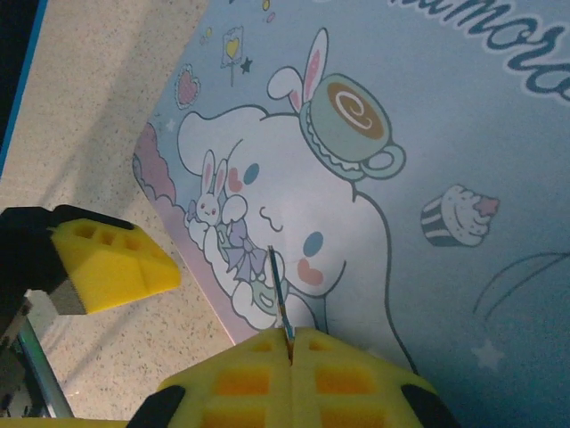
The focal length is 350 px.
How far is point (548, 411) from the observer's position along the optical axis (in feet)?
0.22

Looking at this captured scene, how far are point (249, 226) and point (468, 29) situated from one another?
81 millimetres

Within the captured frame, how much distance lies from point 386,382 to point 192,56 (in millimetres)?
140

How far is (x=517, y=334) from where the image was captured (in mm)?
70

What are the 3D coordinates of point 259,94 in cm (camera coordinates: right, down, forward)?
(-0.9, -4.2, 12.0)

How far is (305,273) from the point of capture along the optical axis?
102 mm

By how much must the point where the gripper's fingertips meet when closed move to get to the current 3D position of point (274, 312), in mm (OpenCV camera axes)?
(-5, -5, 15)

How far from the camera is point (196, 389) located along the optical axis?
6.3 cm

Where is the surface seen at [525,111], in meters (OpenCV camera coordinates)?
(0.051, -0.022, 0.073)

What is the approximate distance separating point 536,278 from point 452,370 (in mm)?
26

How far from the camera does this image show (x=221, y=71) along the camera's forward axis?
5.27 inches

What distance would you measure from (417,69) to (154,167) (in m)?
0.11

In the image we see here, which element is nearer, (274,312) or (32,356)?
(274,312)

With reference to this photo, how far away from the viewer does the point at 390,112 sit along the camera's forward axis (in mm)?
91

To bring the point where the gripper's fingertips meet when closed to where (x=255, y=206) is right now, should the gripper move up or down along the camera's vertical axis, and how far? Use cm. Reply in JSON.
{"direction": "up", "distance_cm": 3.8}

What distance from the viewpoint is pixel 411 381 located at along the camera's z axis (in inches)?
2.55

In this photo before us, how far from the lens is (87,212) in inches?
7.29

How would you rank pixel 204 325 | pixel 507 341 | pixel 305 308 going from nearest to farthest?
pixel 507 341 < pixel 305 308 < pixel 204 325

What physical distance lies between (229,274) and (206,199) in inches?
1.21

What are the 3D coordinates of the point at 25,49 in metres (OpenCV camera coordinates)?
(-0.424, -0.273, 0.562)

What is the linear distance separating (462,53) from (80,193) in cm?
38.4

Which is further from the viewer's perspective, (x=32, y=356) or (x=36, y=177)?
(x=36, y=177)

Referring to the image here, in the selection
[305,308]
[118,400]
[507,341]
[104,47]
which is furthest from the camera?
[104,47]

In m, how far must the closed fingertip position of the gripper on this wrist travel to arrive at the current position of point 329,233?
0.03

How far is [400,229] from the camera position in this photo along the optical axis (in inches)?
3.41

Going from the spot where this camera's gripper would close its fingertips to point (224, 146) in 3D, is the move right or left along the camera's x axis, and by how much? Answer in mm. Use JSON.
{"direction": "left", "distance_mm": 24}
